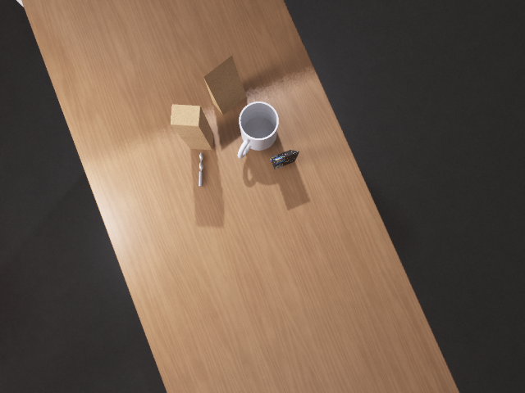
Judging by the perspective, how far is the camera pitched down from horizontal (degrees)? Roughly 84°.
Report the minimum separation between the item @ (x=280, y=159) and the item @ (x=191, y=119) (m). Roughly 0.122m.
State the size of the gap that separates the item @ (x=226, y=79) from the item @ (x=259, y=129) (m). Roughly 0.041m.
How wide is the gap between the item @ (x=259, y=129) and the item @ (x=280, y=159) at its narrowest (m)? Roughly 0.020m.
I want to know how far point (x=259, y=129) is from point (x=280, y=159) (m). Roughly 0.127m.
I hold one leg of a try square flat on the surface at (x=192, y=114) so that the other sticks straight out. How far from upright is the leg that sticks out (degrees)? Roughly 0°.
